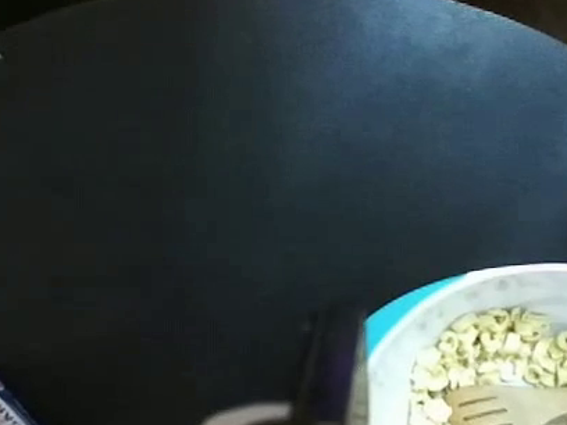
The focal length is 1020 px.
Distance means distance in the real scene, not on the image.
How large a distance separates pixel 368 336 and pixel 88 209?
27.5 centimetres

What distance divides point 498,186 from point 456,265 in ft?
0.242

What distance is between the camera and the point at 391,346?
2.290ft

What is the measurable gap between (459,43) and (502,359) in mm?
258

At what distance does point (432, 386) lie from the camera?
80.0 cm

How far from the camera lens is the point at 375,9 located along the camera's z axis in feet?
2.704

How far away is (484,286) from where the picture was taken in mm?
688

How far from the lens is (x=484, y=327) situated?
79.4 cm

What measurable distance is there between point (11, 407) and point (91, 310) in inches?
3.70

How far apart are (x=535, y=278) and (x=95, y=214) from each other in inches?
14.22

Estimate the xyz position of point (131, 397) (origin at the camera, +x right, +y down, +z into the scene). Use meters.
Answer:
(-0.120, 0.151, 0.851)

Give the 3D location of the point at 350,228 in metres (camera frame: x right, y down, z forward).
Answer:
(0.056, 0.013, 0.832)

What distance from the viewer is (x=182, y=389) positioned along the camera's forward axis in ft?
2.781

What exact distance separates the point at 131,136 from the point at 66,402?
0.220 metres

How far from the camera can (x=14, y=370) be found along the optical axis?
0.856m

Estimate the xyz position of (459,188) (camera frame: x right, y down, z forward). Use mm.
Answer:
(144, -20, 825)

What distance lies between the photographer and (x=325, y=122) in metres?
0.830

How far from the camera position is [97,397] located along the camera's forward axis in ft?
2.797
